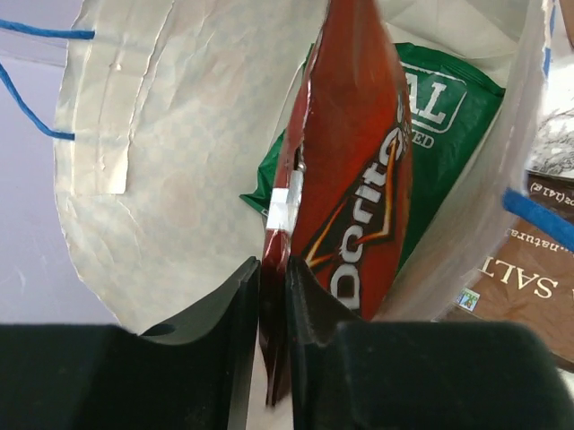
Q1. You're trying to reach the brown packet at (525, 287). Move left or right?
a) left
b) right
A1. b)

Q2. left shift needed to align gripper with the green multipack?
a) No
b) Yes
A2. a)

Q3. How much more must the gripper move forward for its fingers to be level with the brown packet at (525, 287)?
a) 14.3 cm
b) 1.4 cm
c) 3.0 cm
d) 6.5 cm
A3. d)

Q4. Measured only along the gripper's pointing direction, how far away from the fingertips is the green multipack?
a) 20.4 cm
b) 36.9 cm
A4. a)

